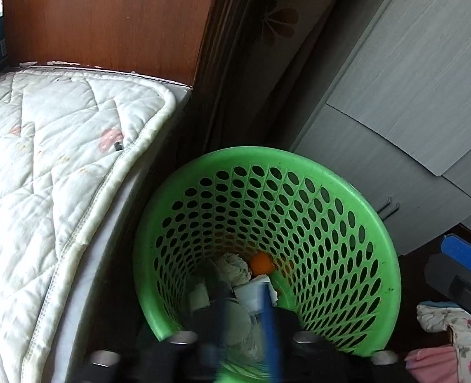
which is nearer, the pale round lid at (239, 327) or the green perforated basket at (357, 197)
the green perforated basket
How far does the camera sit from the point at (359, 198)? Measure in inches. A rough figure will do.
That's 11 in.
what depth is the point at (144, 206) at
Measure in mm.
Around 222 mm.
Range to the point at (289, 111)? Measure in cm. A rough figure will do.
Close to 60 cm.
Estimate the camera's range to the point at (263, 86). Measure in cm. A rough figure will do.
57 cm.
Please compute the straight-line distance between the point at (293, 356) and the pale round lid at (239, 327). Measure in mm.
Close to 319 mm.
